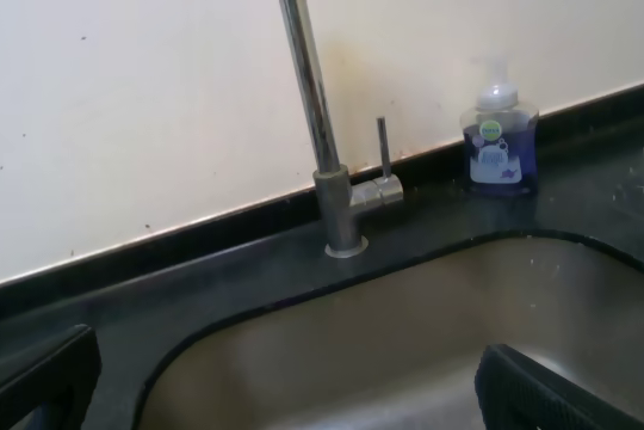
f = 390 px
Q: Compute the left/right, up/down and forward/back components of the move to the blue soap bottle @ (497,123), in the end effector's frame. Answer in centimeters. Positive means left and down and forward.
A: (-22.9, 3.9, 36.6)
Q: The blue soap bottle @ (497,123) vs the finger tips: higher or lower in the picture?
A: higher
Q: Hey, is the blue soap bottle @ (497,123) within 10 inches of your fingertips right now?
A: no
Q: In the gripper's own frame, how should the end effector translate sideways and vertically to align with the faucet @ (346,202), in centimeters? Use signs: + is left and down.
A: (-5.4, 10.0)
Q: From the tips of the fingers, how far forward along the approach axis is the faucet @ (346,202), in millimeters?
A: 285
